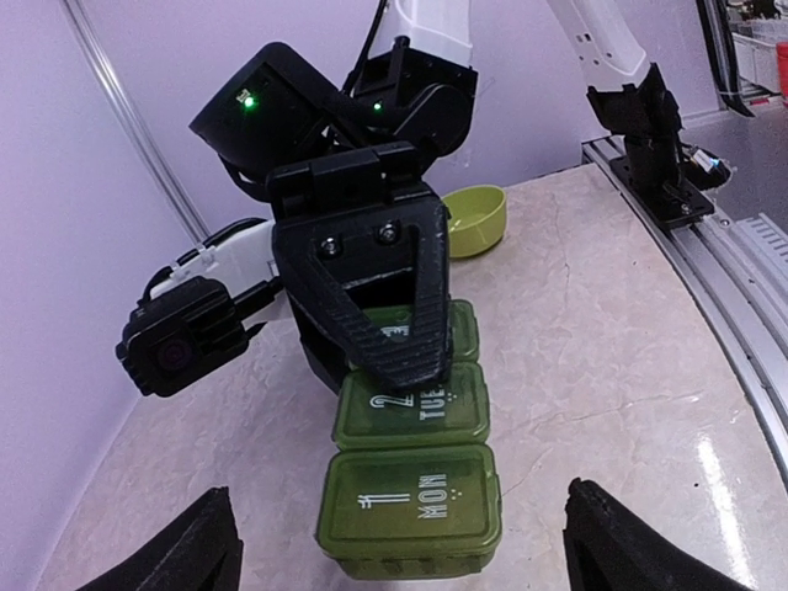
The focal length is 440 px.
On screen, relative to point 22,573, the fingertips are higher.
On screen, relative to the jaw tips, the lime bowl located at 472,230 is higher.
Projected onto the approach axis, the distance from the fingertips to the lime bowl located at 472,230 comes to 38 cm.
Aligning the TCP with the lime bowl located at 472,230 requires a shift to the right.
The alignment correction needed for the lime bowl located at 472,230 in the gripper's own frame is 8 cm right and 5 cm down.
